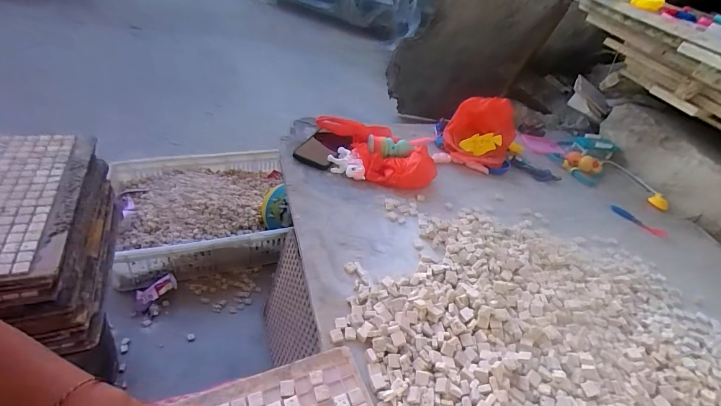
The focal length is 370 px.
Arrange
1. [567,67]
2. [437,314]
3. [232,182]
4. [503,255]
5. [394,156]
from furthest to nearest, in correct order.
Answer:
1. [567,67]
2. [232,182]
3. [394,156]
4. [503,255]
5. [437,314]

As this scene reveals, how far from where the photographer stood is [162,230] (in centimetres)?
103.5

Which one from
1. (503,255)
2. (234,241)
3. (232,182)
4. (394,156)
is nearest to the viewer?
(503,255)

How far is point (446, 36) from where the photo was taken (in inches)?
54.40

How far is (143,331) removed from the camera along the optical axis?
0.928 meters

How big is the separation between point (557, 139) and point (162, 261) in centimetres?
117.4

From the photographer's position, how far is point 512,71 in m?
1.454

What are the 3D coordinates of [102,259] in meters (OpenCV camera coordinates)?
(-0.423, 0.092, 0.606)

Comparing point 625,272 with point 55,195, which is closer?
point 55,195

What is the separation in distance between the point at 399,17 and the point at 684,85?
6.355 feet

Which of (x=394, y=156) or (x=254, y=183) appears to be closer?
(x=394, y=156)

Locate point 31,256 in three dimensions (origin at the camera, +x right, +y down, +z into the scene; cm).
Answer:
(-39.8, 6.4, 44.6)

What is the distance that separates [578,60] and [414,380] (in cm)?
149.1

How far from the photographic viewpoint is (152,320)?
3.116 ft

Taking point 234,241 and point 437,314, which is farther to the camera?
point 234,241

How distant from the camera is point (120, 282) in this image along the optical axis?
0.961m

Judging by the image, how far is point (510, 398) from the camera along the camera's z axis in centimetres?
44.2

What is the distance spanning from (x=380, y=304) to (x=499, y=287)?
0.639 ft

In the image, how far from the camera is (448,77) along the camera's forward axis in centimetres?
161.1

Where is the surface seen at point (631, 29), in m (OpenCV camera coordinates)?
(0.646, -0.413, 0.878)

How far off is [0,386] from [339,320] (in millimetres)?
337

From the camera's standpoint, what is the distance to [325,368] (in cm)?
45.0

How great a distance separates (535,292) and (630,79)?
0.827 m
